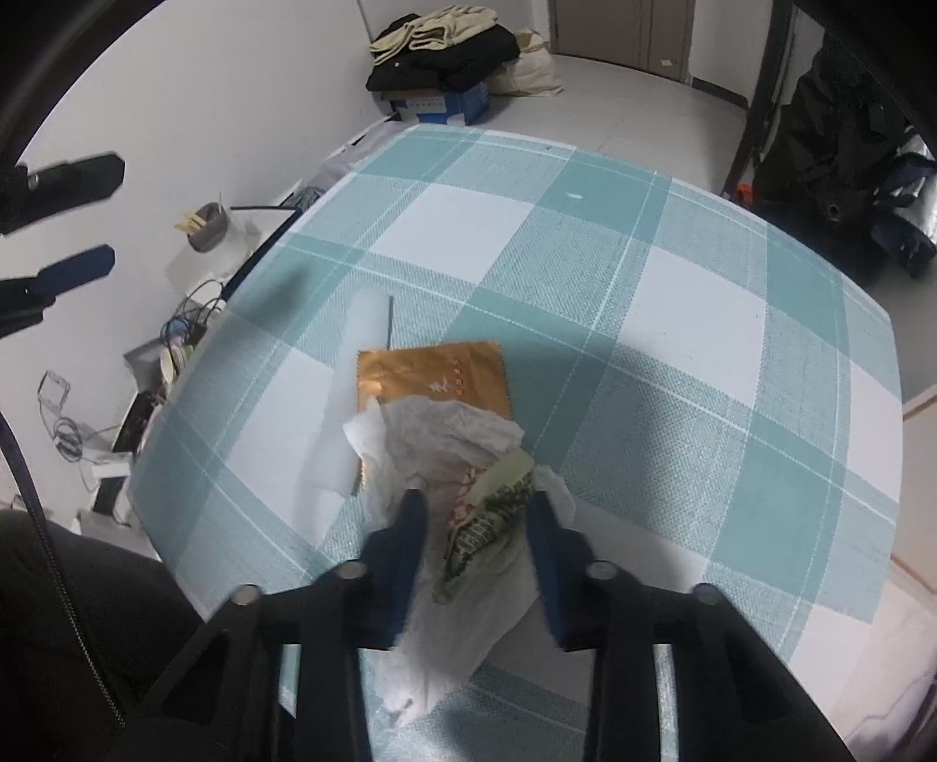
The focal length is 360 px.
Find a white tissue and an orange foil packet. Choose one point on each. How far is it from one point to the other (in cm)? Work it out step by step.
White tissue: at (421, 443), depth ≈ 12.9 cm
Orange foil packet: at (467, 374), depth ≈ 14.5 cm
Offset in the image plane ≈ 3.1 cm
Depth offset = 14.5 − 12.9 = 1.6 cm
Straight-line distance = √(offset in the image plane² + depth offset²) = √(3.1² + 1.6²) = 3.5 cm
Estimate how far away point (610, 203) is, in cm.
17.7
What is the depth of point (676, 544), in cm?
11.4
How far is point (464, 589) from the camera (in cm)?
11.0
